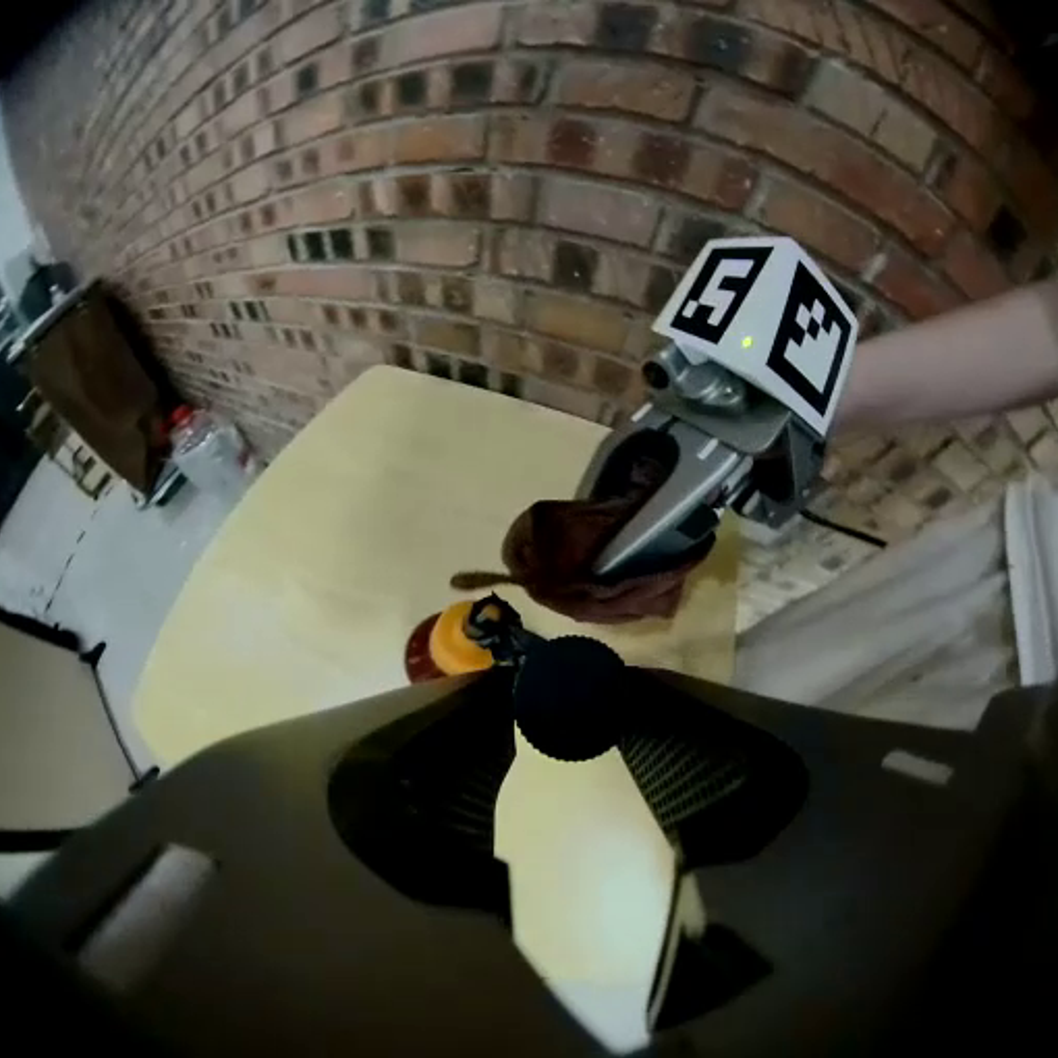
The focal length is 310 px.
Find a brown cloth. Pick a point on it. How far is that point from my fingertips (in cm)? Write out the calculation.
Where the fingertips would meet: pixel (583, 665), depth ≈ 11.0 cm
Brown cloth: pixel (554, 540), depth ≈ 15.2 cm
Ahead = object depth - fingertip depth = 15.2 - 11.0 = 4.2 cm
Right of the fingertips ≈ -1.2 cm
Down from the fingertips ≈ -4.4 cm
Straight-line distance = √(ahead² + right² + down²) = √(4.2² + (-1.2)² + (-4.4)²) = 6.2 cm
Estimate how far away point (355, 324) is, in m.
0.40
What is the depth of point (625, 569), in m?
0.15
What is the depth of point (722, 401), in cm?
12.9
